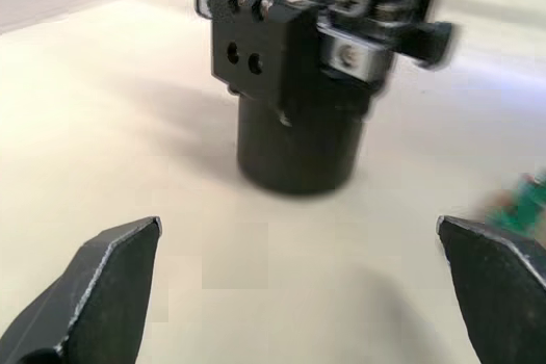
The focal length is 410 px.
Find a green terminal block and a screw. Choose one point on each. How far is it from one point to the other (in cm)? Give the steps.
Green terminal block: pixel (535, 196), depth ~ 14.6 cm
Screw: pixel (347, 54), depth ~ 11.6 cm
Difference in the image plane ~ 8.3 cm
Depth difference = 14.6 - 11.6 = 3.0 cm
Straight-line distance = sqrt(difference in the image plane**2 + depth difference**2) = sqrt(8.3**2 + 3.0**2) = 8.8 cm
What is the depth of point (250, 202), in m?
0.152
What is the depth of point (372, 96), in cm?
14.4
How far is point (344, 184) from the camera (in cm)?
16.4
